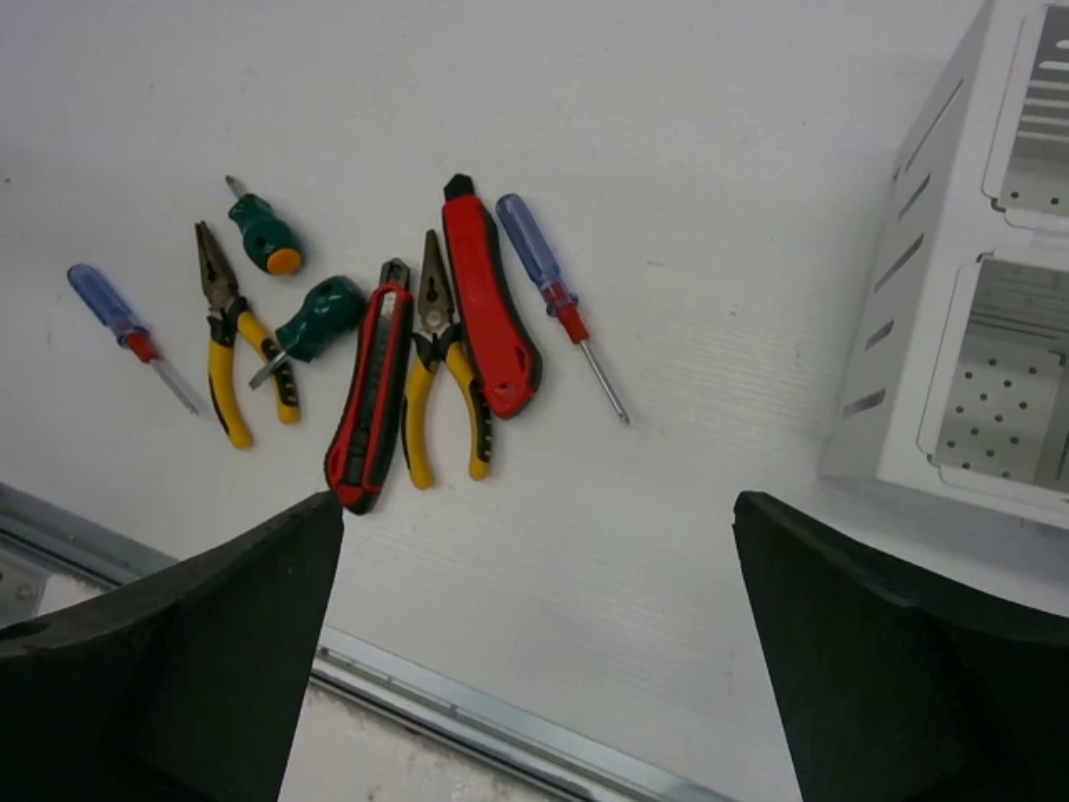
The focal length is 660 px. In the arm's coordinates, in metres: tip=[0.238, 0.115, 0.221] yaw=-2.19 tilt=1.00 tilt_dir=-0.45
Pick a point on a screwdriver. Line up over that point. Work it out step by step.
Screwdriver: at (537, 254)
Going straight down, the gripper lands at: (646, 499)
Error right in the picture ≈ -0.058 m
Error up in the picture ≈ 0.143 m
Picture right, in the arm's axes = (cos(yaw), sin(yaw)) = (cos(-2.19), sin(-2.19)) = (-0.580, -0.814)
Picture up, in the arm's axes = (-sin(yaw), cos(yaw)) = (0.814, -0.580)
Move = error right × picture right + error up × picture up = -0.058 × (-0.580, -0.814) + 0.143 × (0.814, -0.580) = (0.150, -0.036) m
New position = tip + move = (0.238, 0.115) + (0.150, -0.036) = (0.388, 0.079) m
Distance to move = √(0.150² + (-0.036)²) = 0.154 m
Already lined up (within 0.02 m)? 0.154 ≥ 0.02, so no
